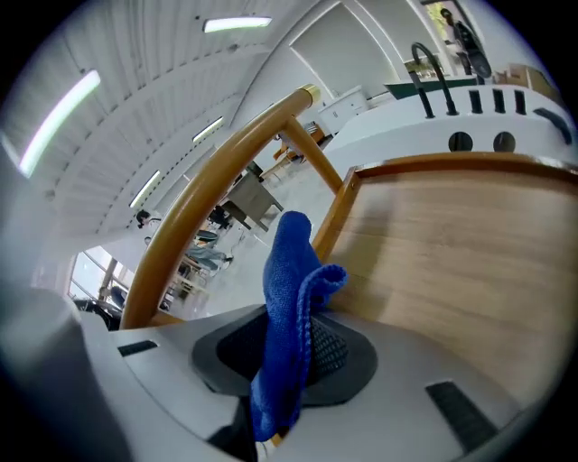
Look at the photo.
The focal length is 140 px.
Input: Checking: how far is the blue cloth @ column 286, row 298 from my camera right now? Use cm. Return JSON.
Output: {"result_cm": 8.6}
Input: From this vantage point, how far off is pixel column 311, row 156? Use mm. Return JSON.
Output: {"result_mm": 145}
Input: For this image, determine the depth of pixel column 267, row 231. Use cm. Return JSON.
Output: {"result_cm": 201.3}
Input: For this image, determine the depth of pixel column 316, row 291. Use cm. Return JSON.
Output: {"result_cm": 9.5}
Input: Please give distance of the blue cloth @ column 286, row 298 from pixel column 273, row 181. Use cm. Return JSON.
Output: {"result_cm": 417.7}
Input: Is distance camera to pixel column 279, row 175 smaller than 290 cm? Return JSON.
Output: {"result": false}
